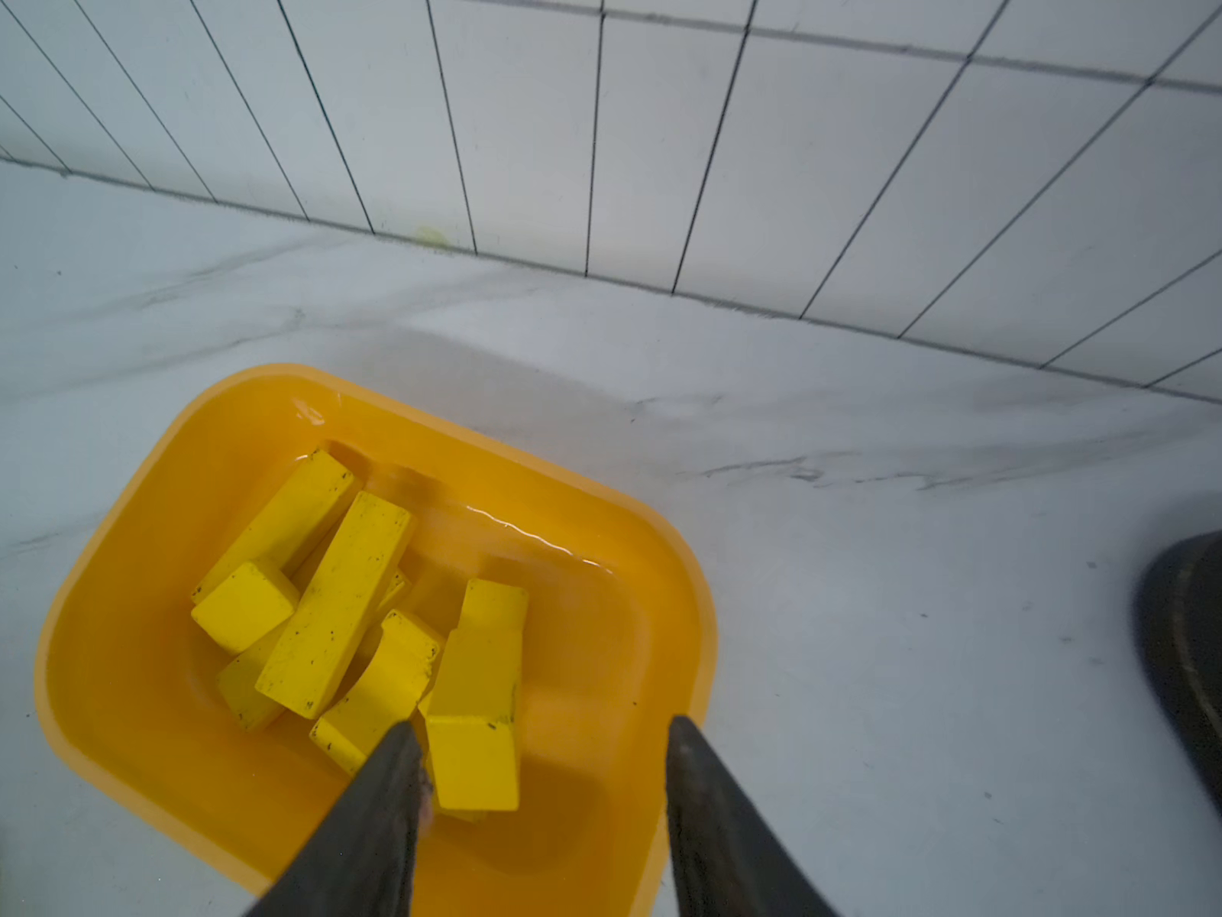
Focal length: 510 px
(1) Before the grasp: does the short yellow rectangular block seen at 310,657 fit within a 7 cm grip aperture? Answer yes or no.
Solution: yes
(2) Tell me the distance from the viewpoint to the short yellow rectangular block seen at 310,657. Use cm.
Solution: 22.3 cm
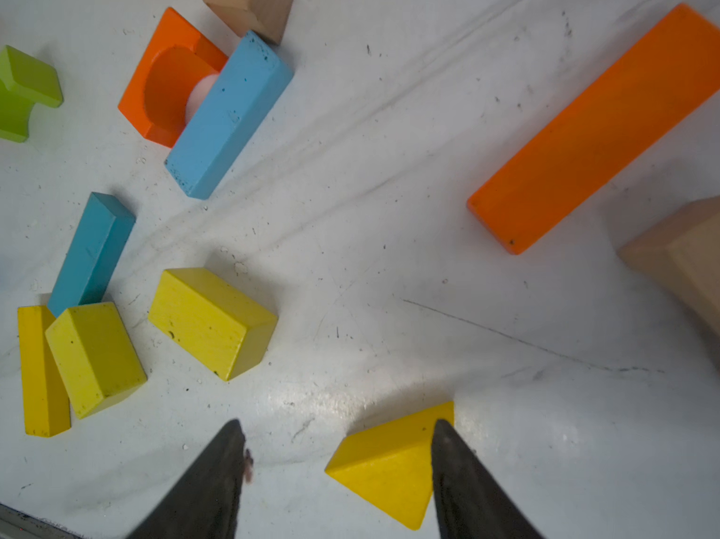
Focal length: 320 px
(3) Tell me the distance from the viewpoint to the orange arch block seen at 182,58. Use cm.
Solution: 17.3 cm
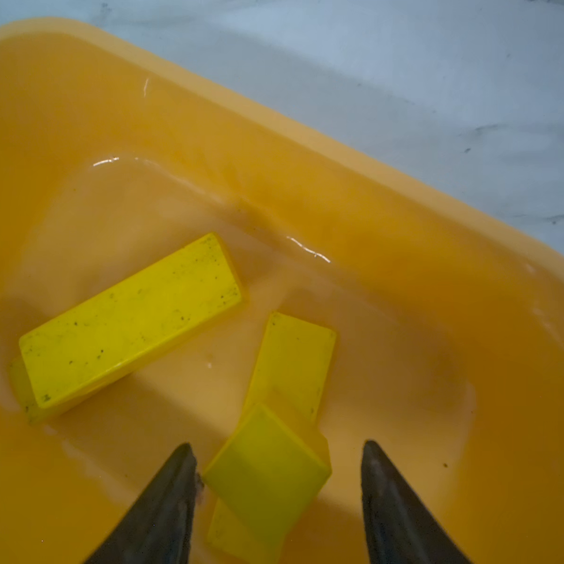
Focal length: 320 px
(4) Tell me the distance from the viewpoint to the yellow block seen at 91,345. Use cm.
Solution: 12.6 cm
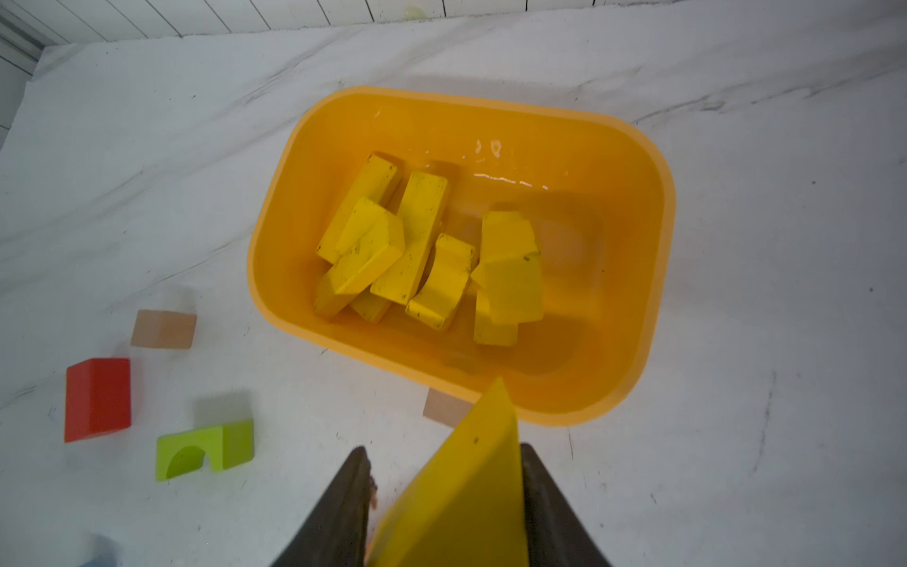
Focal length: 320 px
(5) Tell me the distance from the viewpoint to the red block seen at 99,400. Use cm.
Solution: 27.1 cm
